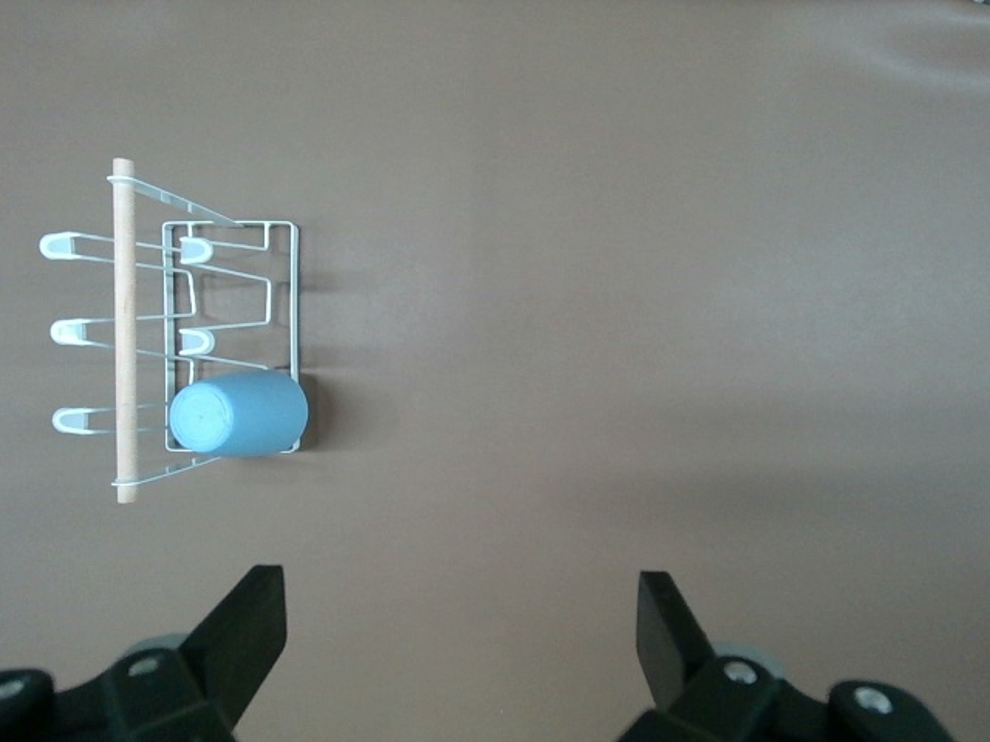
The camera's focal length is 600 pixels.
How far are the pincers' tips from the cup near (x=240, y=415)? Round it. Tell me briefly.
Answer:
About 13 inches straight-line.
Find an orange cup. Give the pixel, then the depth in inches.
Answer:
I can't answer that: there isn't an orange cup in the photo.
